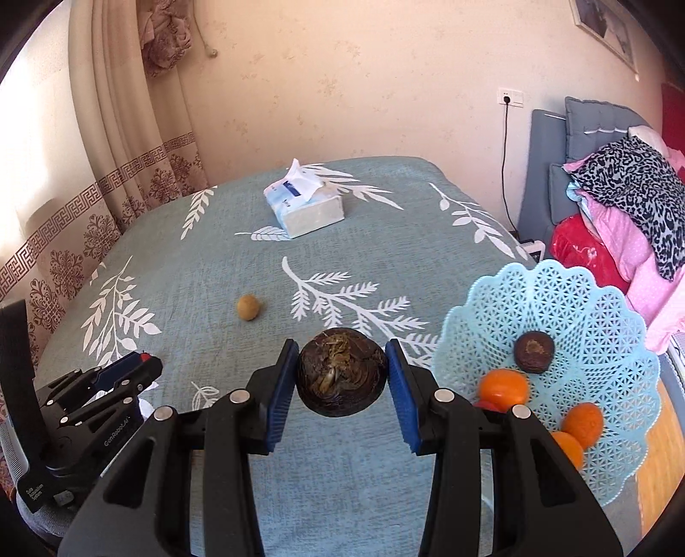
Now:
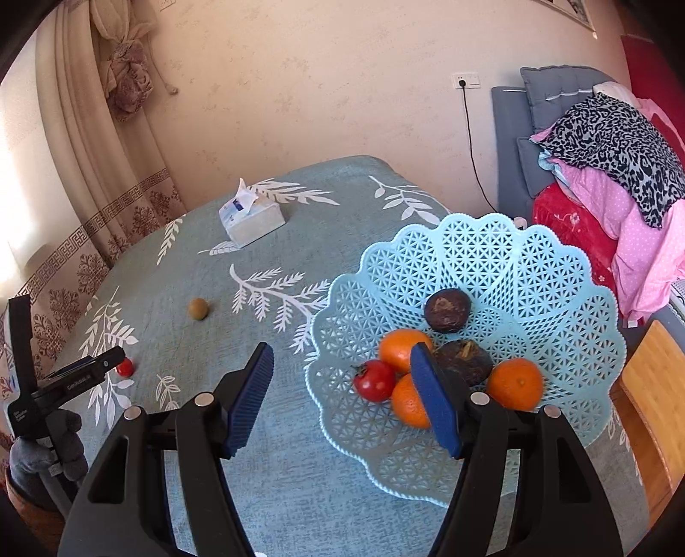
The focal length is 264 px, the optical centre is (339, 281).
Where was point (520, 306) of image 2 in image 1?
[585, 354]
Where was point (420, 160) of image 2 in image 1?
[453, 167]
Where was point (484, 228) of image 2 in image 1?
[570, 278]
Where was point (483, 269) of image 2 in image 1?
[560, 314]
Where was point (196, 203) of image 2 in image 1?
[218, 173]
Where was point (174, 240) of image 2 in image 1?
[203, 213]
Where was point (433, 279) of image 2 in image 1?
[519, 317]
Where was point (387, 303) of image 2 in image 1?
[482, 338]
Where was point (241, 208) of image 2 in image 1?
[297, 194]
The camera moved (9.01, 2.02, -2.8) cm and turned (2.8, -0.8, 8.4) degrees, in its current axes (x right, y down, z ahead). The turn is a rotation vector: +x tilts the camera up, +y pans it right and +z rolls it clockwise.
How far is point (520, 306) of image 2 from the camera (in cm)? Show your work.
Same point in image 1: (585, 354)
Lens distortion: too large to triangulate
Estimated depth ≈ 17.9 cm
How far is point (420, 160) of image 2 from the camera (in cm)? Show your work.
Same point in image 1: (453, 167)
Lens distortion: too large to triangulate
Estimated depth ≈ 118.2 cm
